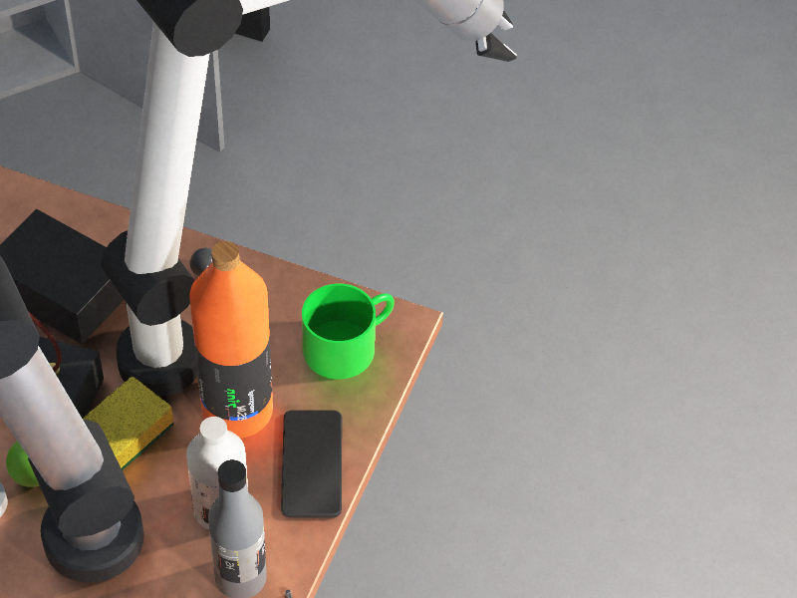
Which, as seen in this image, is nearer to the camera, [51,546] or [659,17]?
[51,546]

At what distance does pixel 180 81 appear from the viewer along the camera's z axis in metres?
1.844

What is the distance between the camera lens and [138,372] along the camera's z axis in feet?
7.183

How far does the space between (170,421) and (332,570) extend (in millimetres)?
841

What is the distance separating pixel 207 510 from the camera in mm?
2063

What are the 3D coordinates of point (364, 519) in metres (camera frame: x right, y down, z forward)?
(-0.058, 0.372, 3.000)

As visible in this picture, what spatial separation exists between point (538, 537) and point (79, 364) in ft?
3.558

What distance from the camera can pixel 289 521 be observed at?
2110 mm

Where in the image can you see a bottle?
[232,342]

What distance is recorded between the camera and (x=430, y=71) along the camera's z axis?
11.922 feet

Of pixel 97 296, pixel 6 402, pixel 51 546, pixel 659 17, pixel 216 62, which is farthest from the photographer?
pixel 659 17

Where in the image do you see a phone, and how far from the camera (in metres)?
(312, 463), 2.149 metres

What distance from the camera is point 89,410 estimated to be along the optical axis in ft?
7.203

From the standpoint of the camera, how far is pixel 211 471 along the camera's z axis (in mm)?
1999

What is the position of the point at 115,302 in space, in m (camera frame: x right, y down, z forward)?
(-0.362, 0.004, 2.279)

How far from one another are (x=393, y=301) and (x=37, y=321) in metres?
0.448

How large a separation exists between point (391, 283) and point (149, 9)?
1553mm

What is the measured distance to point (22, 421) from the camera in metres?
1.793
